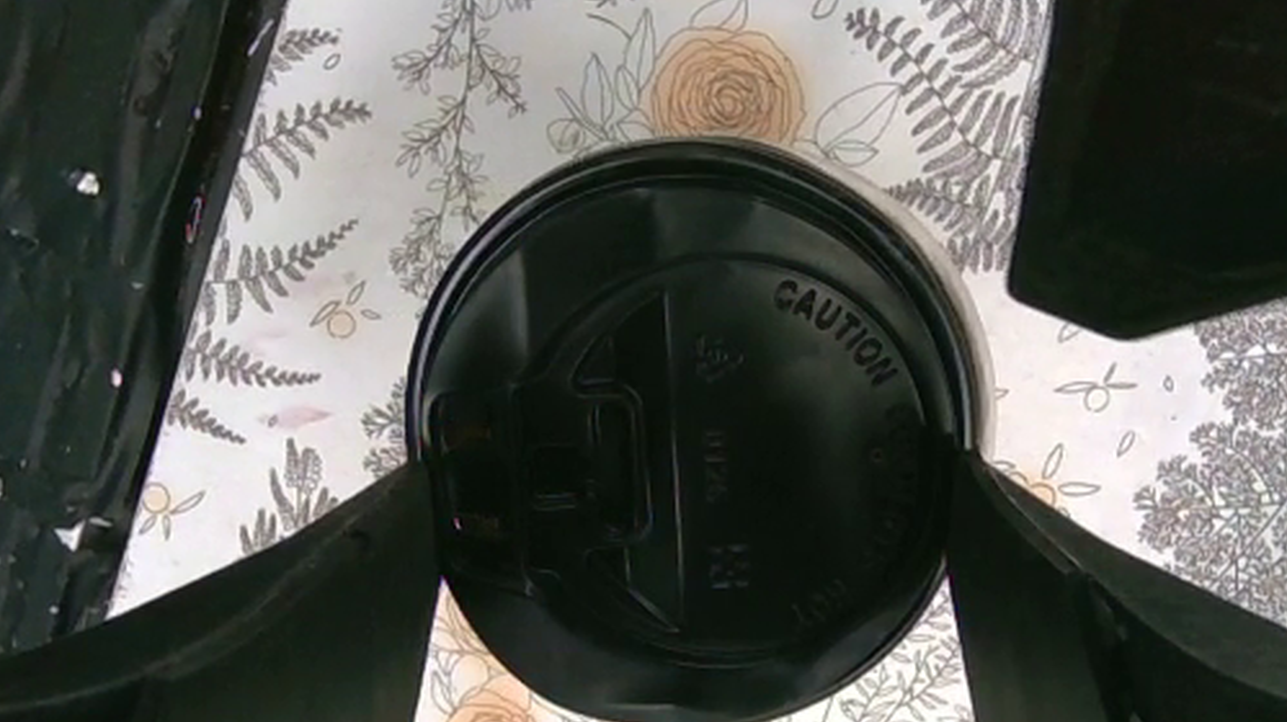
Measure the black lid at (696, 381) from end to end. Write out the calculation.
True size ≈ 8.5 cm
Edges: (615, 720), (753, 149)
Apparent size = √((753 − 615)² + (720 − 149)²) = 587 px
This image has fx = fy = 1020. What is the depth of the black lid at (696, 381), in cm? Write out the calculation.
Depth = focal length × true size ÷ apparent size = 1020 × 8.5 ÷ 587 = 14.8 cm
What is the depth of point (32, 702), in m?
0.063
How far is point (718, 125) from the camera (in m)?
0.260
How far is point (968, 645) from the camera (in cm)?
13.6
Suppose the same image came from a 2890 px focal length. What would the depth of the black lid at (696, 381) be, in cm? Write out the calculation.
Depth = focal length × true size ÷ apparent size = 2890 × 8.5 ÷ 587 = 41.8 cm
